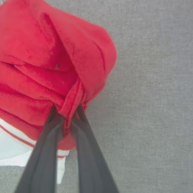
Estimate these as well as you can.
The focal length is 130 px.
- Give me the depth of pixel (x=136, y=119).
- 0.167 metres
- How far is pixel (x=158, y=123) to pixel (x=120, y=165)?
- 0.068 metres
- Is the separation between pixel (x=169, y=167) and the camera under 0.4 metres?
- yes
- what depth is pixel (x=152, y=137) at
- 0.169 metres
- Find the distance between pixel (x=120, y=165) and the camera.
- 0.166 metres
